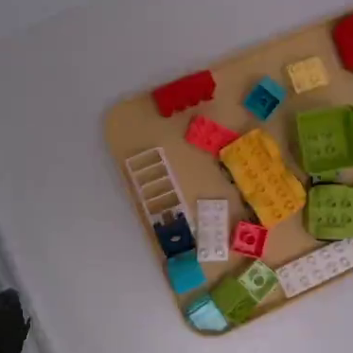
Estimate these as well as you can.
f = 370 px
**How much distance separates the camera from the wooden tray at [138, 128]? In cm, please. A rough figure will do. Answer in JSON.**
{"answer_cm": 40}

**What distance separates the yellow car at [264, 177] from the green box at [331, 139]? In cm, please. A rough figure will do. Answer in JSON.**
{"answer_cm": 8}

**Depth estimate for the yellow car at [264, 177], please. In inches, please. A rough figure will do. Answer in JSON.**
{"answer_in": 15}

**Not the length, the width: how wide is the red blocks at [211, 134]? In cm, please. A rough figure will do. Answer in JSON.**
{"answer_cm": 3}

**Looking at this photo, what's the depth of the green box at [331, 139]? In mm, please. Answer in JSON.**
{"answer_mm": 390}

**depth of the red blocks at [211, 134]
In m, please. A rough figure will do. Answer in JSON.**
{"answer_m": 0.40}

